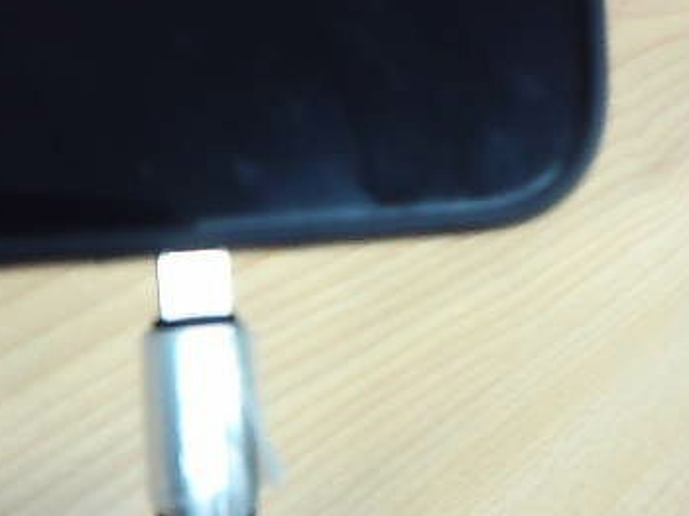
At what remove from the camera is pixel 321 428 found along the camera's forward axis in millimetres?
186

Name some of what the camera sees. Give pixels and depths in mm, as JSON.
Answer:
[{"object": "phone", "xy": [125, 10], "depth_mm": 69}]

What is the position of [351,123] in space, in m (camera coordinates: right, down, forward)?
(0.001, -0.011, 0.074)

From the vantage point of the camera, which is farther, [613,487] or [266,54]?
[613,487]

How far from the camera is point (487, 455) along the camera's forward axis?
0.212 m

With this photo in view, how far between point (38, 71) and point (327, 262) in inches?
5.44

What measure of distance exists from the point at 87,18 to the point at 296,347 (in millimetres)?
127

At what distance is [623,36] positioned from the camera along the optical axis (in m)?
0.325

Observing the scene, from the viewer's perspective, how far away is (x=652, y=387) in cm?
26.3

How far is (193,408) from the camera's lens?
80mm

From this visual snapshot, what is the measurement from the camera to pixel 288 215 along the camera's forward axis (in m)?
0.073

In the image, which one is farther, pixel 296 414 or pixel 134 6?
pixel 296 414

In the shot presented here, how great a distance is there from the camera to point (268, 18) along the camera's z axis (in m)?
0.072

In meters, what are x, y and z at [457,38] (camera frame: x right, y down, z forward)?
(0.010, -0.019, 0.077)

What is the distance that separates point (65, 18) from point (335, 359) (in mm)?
134

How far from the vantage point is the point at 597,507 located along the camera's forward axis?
230 mm

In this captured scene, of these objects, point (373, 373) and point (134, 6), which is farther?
point (373, 373)
